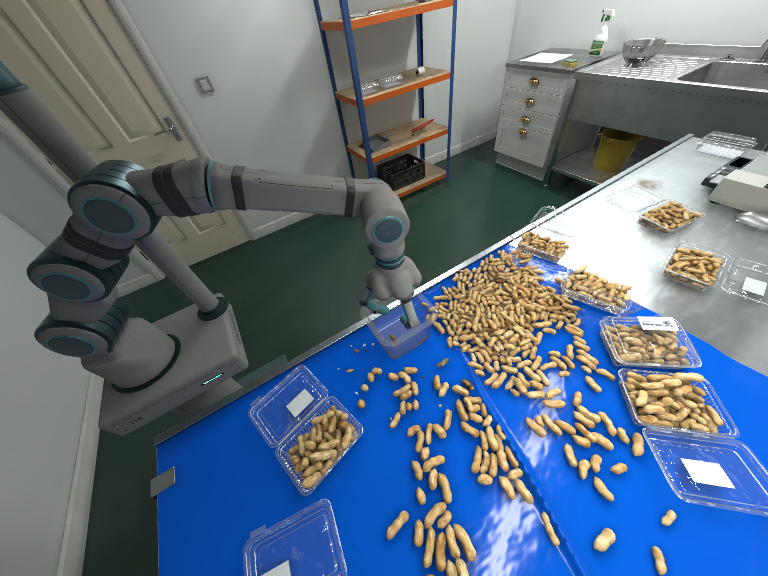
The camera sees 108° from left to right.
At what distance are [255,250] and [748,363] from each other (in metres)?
2.85

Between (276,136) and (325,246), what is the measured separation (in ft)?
3.16

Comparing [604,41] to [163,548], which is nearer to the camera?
[163,548]

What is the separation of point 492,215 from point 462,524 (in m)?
2.38

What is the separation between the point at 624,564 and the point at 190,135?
2814mm

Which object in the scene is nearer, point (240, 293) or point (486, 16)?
point (240, 293)

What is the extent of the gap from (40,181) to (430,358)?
2.63 m

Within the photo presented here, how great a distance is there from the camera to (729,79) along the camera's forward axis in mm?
1781

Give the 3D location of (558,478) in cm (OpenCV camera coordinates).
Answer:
(35.0, 38.2, 55.8)

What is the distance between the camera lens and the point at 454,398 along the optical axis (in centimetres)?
68.7

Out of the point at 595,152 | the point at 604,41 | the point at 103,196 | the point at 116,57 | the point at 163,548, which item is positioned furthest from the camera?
the point at 595,152

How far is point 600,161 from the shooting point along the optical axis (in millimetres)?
2336

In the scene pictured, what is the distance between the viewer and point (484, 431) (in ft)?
2.07

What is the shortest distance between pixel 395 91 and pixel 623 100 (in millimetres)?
1567

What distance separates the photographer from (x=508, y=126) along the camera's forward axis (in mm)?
2713

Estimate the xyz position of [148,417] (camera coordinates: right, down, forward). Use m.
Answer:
(-0.591, 0.325, 0.698)

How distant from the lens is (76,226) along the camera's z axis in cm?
44.0

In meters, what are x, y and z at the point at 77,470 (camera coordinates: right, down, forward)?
(-1.510, 0.899, 1.370)

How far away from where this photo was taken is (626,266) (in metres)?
0.89

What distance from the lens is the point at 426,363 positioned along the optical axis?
75.7 cm

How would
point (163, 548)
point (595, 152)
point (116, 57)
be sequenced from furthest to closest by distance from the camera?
point (595, 152), point (116, 57), point (163, 548)

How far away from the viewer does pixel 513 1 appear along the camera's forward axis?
2652 mm

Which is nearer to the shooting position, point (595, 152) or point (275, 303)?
point (275, 303)
